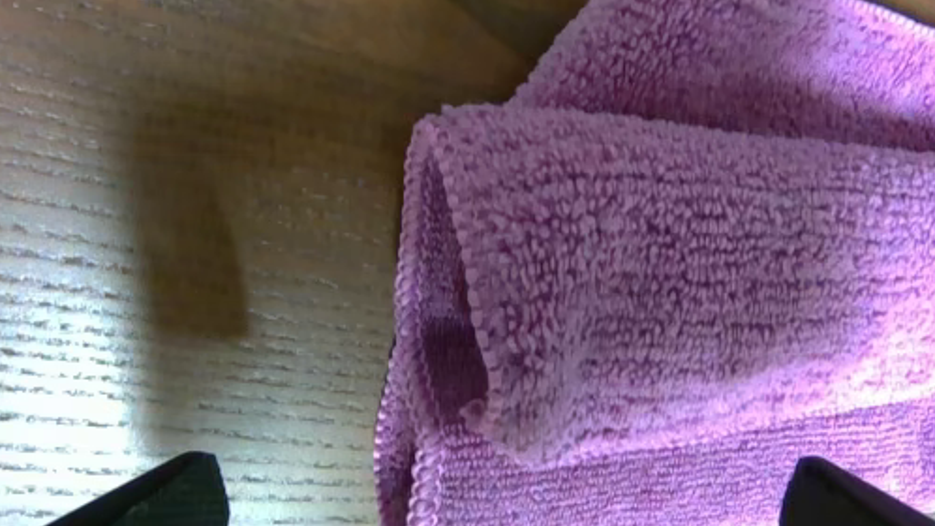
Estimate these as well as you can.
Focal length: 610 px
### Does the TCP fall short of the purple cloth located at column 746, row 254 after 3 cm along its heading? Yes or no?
No.

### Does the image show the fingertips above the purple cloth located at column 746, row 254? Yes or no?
No.

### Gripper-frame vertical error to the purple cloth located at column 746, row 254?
Up by 3.3 cm.

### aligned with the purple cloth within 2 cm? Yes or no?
No.

